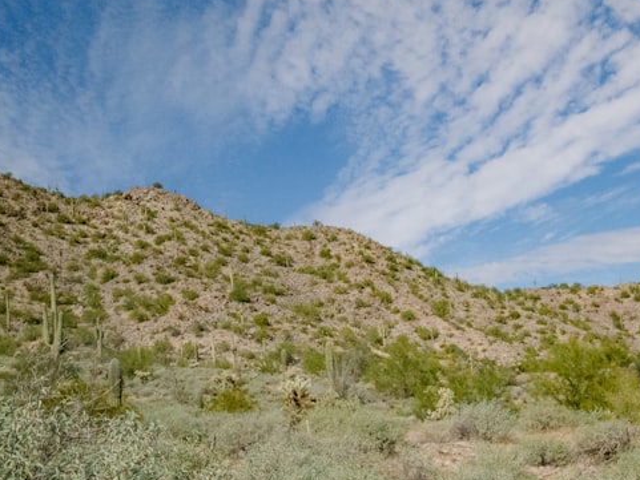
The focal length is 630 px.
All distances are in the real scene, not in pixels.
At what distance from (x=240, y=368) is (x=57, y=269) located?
13750 millimetres

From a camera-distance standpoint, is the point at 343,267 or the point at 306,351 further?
the point at 343,267

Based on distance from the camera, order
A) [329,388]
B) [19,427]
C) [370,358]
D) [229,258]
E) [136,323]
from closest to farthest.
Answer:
1. [19,427]
2. [329,388]
3. [370,358]
4. [136,323]
5. [229,258]

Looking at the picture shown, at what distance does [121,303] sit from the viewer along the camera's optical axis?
108 feet

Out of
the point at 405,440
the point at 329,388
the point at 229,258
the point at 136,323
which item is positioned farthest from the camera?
the point at 229,258

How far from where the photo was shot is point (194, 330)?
102 feet

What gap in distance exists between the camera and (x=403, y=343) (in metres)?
26.9

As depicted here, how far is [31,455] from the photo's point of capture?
437cm

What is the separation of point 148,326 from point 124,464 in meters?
28.1

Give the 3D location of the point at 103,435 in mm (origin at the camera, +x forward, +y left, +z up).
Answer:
(5458, 1689, -1594)

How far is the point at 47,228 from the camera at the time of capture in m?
38.3

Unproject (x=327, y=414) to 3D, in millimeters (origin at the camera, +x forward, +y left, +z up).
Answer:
(13297, -221, -3677)

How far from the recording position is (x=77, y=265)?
117ft

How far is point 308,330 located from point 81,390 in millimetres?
21186

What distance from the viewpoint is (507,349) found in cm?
3159

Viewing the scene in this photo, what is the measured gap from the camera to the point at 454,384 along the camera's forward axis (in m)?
17.6

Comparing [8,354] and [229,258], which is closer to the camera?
[8,354]

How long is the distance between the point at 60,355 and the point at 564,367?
12.3 meters

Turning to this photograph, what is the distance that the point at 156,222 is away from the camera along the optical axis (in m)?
41.2

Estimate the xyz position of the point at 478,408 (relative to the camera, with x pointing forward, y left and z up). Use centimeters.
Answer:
(1348, -352, -377)

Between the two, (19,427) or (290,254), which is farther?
(290,254)

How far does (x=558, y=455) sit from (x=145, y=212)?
35419 mm

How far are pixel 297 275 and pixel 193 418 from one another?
2409 cm
